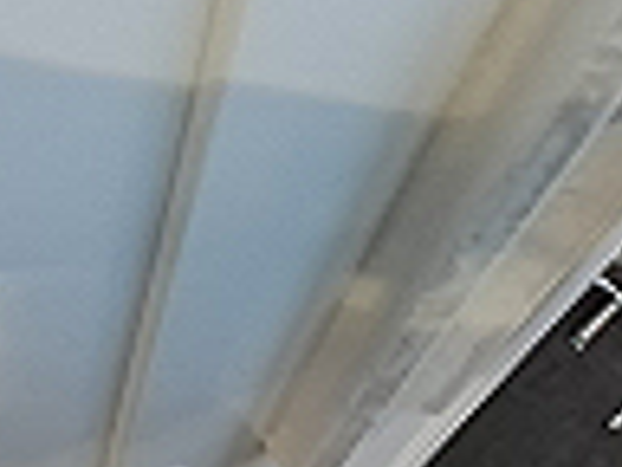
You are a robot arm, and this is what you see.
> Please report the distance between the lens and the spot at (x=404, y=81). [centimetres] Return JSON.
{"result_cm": 12.5}
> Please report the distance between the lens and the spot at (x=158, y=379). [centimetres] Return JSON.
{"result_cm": 14.2}
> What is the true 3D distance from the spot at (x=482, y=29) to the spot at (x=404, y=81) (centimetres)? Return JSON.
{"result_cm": 2.0}
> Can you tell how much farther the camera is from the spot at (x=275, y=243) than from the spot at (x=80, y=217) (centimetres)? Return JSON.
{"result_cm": 4.4}
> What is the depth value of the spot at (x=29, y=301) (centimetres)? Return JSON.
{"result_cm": 9.6}
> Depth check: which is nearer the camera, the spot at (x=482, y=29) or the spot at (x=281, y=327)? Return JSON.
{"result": "spot at (x=482, y=29)"}
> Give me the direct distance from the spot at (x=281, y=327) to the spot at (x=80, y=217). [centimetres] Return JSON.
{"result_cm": 8.8}
